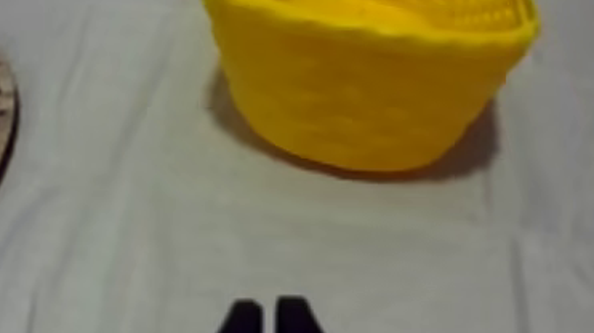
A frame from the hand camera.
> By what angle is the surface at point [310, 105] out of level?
81 degrees
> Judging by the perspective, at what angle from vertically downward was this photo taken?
44 degrees
